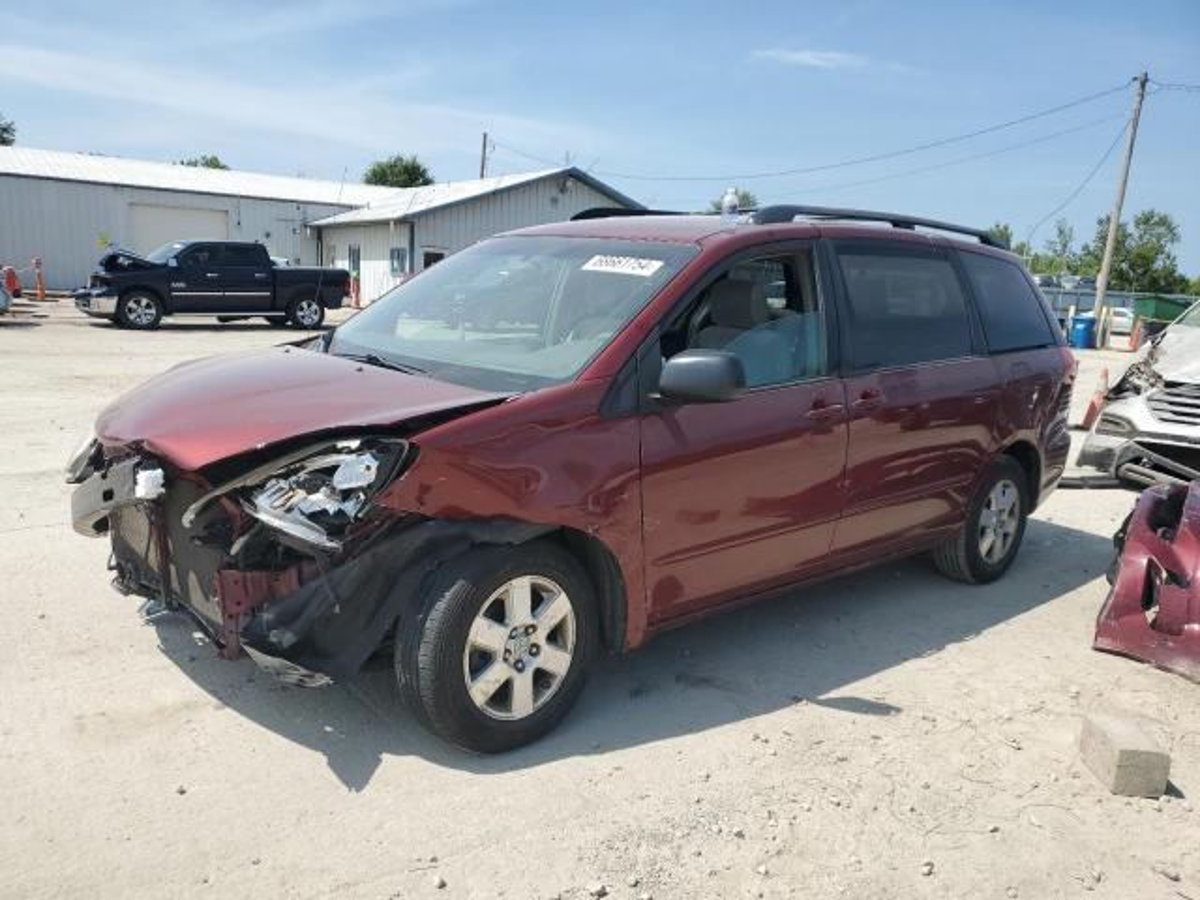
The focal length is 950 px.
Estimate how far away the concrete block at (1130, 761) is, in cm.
329.3
